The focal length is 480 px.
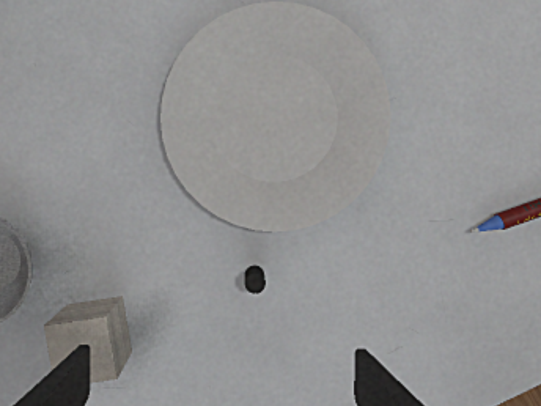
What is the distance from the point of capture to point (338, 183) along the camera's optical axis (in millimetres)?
429

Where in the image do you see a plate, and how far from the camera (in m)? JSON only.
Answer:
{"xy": [276, 117], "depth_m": 0.427}

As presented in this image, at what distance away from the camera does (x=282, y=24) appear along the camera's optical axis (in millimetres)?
409

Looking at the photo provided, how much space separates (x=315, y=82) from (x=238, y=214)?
0.448 ft

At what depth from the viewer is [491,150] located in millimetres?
445

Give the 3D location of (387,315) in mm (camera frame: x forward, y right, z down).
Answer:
(459, 106, 102)

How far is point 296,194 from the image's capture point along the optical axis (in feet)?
1.42

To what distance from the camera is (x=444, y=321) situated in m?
0.46

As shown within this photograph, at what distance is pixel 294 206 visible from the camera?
430 mm

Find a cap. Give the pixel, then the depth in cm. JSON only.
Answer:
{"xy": [253, 279], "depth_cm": 42.1}

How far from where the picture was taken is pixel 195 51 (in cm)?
40.5

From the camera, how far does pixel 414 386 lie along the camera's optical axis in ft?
1.54

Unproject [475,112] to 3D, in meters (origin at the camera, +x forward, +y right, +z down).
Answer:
(0.440, 0.183, -0.082)

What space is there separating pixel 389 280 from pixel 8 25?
42.0 centimetres

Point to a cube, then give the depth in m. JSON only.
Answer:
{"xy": [93, 329], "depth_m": 0.392}

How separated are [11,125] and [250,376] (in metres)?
0.32
